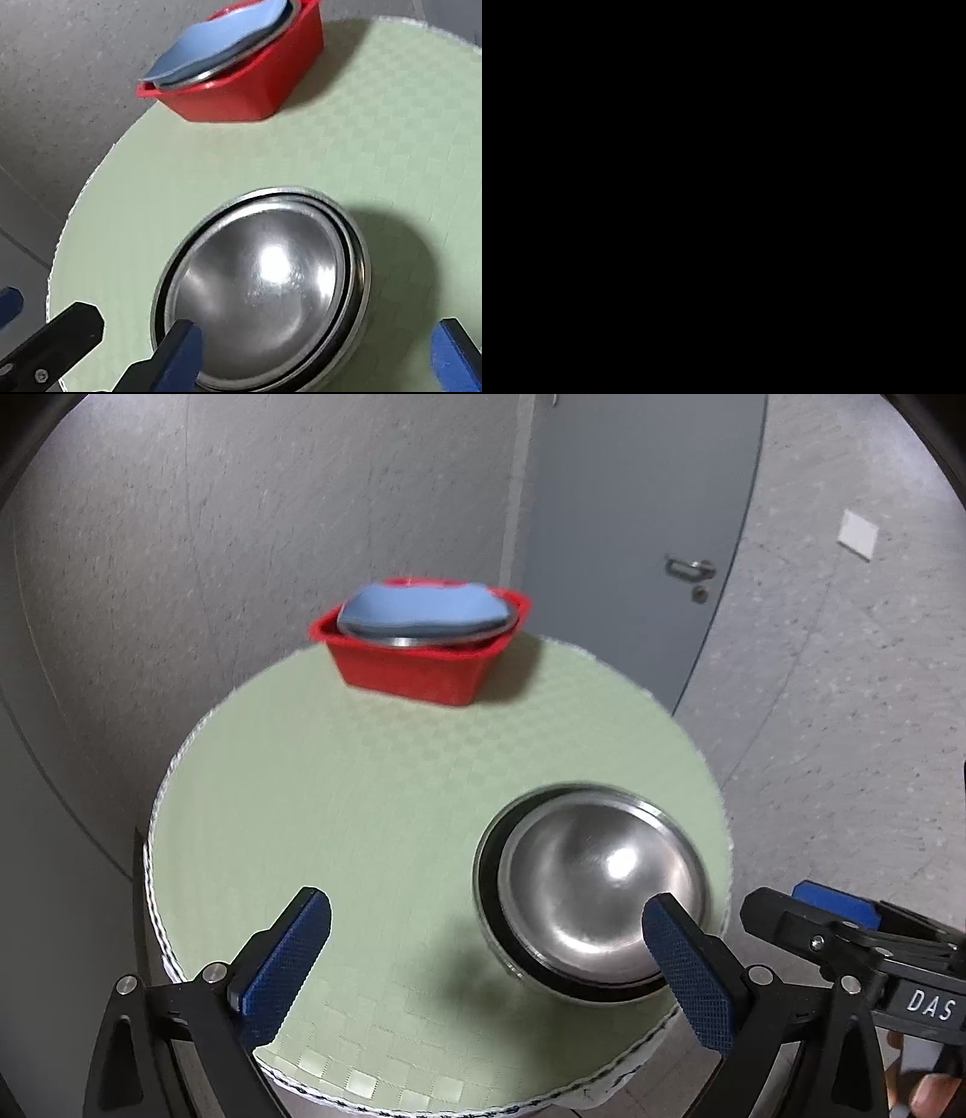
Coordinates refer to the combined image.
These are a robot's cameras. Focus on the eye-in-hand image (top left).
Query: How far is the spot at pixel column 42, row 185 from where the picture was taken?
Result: Approximately 63.4 inches
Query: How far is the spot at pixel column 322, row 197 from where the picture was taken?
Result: Approximately 8.8 inches
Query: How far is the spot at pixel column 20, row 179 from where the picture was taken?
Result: Approximately 61.5 inches
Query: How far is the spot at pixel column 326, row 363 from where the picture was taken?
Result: Approximately 6.7 inches
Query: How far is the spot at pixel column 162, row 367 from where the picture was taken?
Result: Approximately 3.7 inches
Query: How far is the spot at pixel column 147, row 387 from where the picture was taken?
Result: Approximately 3.4 inches
